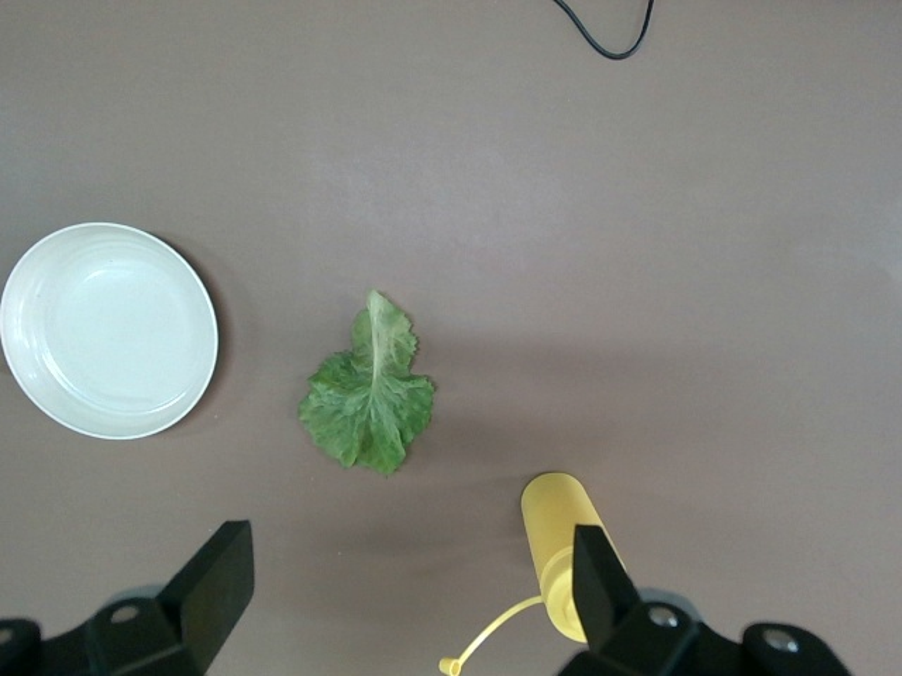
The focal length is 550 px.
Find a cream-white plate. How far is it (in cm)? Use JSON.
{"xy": [110, 338], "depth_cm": 51.2}
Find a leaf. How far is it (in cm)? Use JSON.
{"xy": [364, 409], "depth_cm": 50.7}
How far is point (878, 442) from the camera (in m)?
0.523
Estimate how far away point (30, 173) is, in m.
0.497
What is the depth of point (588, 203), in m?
0.495
